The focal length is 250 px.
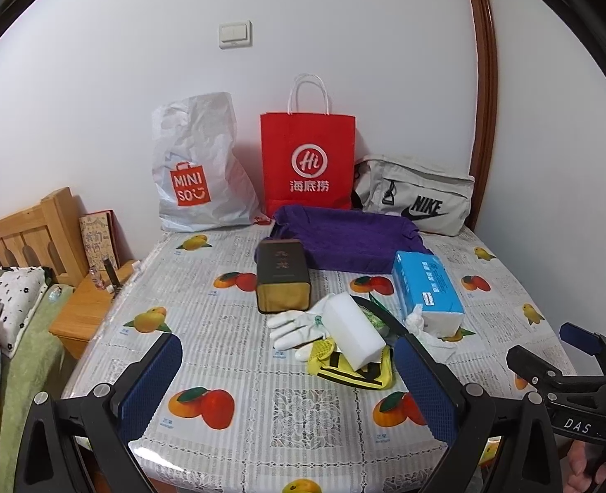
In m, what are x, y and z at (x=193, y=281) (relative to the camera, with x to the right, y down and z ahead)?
(-0.204, 0.063, 0.441)

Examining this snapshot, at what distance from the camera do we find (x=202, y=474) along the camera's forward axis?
166 mm

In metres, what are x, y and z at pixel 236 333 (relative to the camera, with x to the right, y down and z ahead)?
(-0.097, 0.126, 0.347)

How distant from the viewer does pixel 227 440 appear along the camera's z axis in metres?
0.207

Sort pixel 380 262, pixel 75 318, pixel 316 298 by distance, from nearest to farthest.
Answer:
pixel 316 298, pixel 380 262, pixel 75 318

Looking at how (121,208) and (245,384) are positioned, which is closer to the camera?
(245,384)

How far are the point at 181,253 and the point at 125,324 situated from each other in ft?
0.725

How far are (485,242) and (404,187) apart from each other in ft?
1.467

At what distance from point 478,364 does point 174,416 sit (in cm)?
42.8

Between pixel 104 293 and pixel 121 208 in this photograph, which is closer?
pixel 104 293

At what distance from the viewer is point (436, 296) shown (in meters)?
0.339

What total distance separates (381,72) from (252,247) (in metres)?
0.613

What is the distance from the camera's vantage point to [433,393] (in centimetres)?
6.9

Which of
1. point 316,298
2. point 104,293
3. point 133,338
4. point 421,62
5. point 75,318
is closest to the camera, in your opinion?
point 133,338

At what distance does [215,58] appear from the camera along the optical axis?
0.526 meters

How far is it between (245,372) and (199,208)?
0.390m

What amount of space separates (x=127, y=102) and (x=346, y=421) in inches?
35.86

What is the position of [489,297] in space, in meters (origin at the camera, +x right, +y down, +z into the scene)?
(0.392, 0.098, 0.419)

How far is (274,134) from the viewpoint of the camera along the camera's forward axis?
0.556 metres

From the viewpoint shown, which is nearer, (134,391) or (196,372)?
(134,391)

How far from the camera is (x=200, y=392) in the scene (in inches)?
10.06

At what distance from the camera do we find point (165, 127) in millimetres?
437

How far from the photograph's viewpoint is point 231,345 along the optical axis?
323 millimetres
